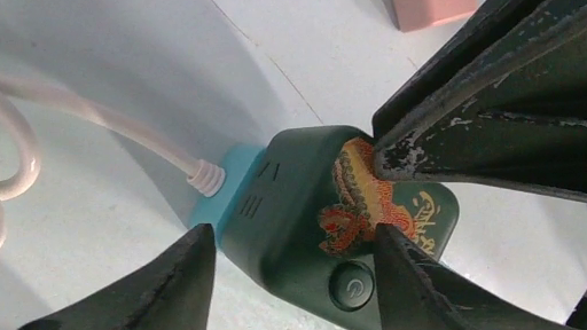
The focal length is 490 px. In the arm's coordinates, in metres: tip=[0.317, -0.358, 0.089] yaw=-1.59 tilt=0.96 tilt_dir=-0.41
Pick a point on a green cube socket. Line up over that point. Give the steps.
Green cube socket: at (313, 202)
Where the gripper would land: (293, 232)
Gap right in the picture ≈ 0.004 m
Gap up in the picture ≈ 0.009 m
Picture right, in the arm's axes = (cos(yaw), sin(yaw)) = (cos(-1.59), sin(-1.59)) = (-0.019, -1.000)
Picture up, in the arm's axes = (-sin(yaw), cos(yaw)) = (1.000, -0.019)
Move = gap right · picture right + gap up · picture up = 0.004 · (-0.019, -1.000) + 0.009 · (1.000, -0.019) = (0.009, -0.004) m
New position = tip + move = (0.317, -0.358) + (0.009, -0.004) = (0.326, -0.362) m
Length of the move = √(0.009² + (-0.004)²) = 0.010 m
Lined up before the move (within 0.02 m)? 0.010 < 0.02, so yes
